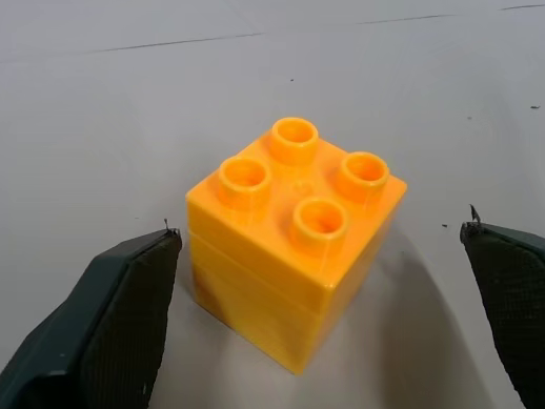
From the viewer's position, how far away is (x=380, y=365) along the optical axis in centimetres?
9.6

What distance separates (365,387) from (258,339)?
2.7cm

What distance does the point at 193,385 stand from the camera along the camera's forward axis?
0.299 ft

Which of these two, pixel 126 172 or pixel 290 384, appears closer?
pixel 290 384

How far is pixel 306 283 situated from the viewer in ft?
0.241

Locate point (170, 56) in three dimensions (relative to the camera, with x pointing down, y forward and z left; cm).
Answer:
(-6.4, 18.1, 4.3)

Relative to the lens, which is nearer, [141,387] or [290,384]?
[141,387]

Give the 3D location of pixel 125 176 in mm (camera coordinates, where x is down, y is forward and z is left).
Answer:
(-9, 129, 45)

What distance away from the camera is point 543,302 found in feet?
0.219

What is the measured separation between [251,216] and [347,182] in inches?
0.79

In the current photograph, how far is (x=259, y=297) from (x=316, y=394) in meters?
0.028

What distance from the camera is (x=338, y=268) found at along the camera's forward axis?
0.242 ft

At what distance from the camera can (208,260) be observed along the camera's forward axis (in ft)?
0.289

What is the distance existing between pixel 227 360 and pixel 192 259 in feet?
0.084

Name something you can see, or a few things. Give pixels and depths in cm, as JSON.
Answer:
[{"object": "yellow-orange cube", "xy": [294, 239], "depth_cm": 7.5}]

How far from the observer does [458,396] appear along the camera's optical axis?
0.301ft

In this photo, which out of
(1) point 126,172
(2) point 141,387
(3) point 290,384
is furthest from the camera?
(1) point 126,172

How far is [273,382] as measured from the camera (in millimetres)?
93
